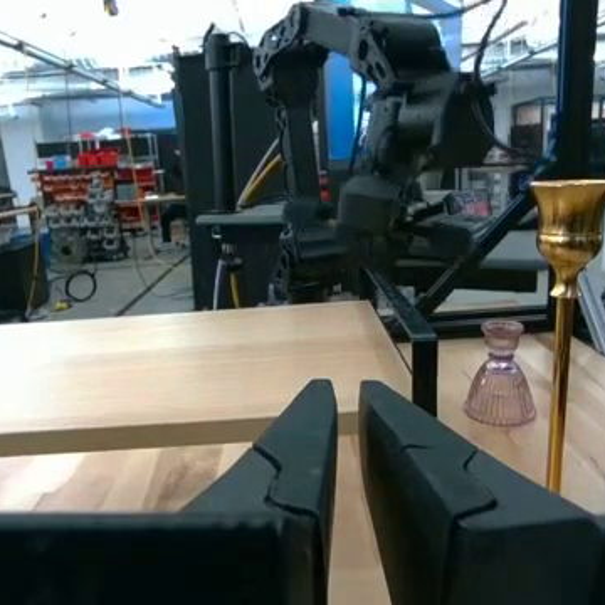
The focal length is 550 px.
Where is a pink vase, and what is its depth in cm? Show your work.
Position in the image: (499, 404)
Opposite edges: (499, 320), (499, 426)
Size in the image = 426 - 320 = 106 px
Real size: about 11.6 cm
Distance from the camera = focal length * real size / size in the image = 550 * 11.6 / 106 = 60.2 cm
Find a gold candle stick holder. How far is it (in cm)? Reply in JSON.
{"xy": [570, 200], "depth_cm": 23.6}
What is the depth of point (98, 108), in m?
4.200
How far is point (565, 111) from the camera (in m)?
0.677
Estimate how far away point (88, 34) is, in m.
3.948
